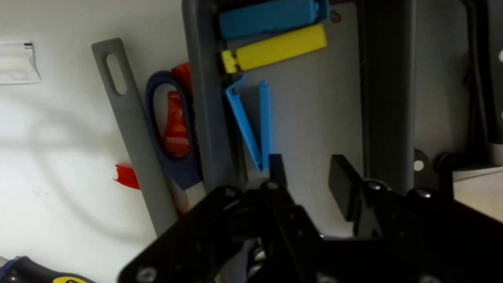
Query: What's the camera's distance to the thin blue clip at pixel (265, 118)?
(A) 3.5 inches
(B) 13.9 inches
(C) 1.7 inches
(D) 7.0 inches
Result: D
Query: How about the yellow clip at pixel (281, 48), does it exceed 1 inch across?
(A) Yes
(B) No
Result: B
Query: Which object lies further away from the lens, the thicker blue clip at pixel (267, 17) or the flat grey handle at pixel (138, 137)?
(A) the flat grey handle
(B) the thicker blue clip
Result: A
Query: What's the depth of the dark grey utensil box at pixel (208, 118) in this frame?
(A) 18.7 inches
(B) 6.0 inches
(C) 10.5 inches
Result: B
